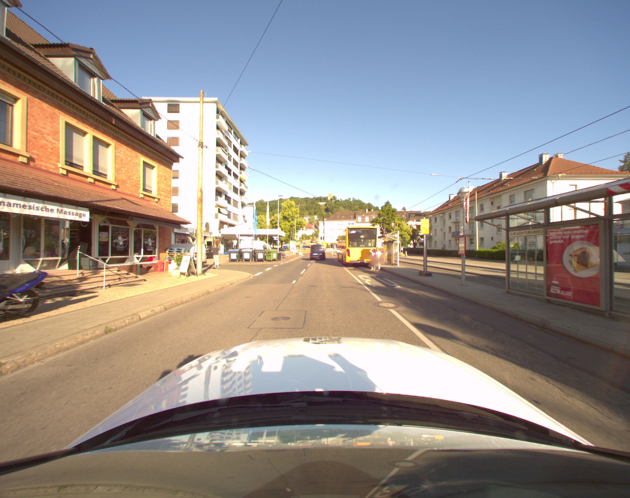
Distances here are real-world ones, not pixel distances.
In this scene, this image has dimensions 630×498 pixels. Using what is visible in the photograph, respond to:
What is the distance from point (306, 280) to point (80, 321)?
8.06m

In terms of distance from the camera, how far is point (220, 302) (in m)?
7.16

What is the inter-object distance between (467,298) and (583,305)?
2318 millimetres

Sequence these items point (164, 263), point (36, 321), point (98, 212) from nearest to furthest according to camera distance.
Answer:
point (36, 321) < point (98, 212) < point (164, 263)

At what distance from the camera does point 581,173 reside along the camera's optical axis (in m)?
28.6

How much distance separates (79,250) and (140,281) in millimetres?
2334

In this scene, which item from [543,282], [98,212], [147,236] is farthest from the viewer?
[147,236]

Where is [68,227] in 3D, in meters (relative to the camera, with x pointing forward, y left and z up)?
(9.40, 10.01, 0.80)

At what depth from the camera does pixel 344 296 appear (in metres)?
7.60

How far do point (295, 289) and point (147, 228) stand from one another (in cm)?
1045

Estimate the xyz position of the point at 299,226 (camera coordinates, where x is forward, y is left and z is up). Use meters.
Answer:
(61.74, 5.22, 5.40)

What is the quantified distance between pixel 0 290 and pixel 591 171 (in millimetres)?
47247

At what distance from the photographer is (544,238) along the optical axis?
617cm

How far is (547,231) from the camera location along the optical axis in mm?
6103

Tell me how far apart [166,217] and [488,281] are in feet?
55.2

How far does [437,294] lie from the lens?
7925 millimetres

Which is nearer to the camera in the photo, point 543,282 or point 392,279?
point 543,282

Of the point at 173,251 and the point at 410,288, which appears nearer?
the point at 410,288

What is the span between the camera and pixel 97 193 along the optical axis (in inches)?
399

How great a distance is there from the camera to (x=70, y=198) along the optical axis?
26.7 feet

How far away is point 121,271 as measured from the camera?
10.5 m

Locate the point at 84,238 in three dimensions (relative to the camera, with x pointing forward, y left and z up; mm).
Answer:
(12520, 12461, 450)

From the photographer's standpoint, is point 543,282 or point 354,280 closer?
point 543,282
